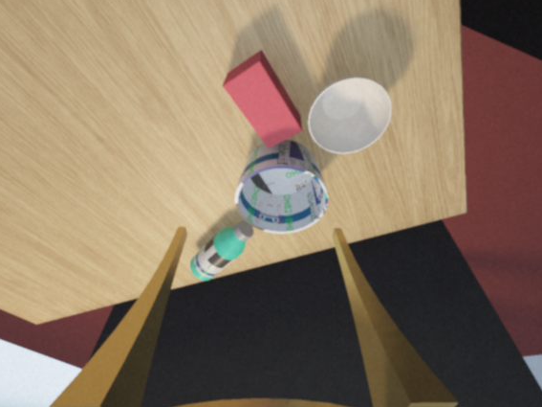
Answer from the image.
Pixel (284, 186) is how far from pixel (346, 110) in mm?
approximately 138 mm
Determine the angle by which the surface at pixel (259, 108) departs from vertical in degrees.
approximately 90 degrees
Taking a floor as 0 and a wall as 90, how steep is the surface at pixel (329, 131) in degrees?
approximately 63 degrees
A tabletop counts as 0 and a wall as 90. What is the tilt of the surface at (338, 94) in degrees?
approximately 0 degrees
